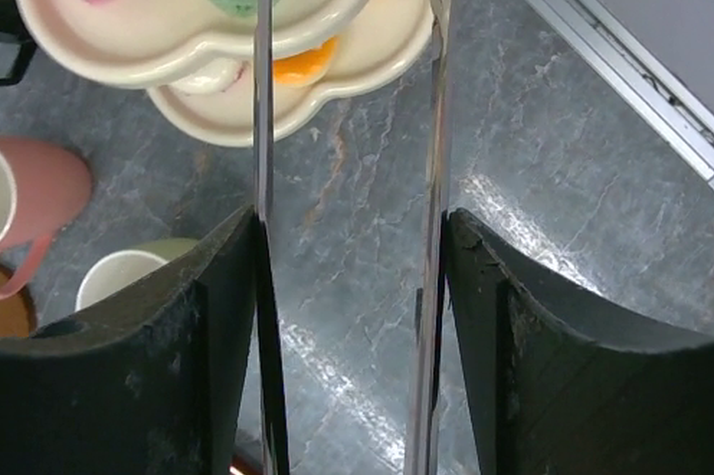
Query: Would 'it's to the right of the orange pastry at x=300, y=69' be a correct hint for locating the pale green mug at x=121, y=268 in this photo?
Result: no
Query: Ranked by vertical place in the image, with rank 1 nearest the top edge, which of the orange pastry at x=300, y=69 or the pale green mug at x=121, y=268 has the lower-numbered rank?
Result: the orange pastry
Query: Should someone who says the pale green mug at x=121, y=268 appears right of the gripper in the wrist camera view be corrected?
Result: yes
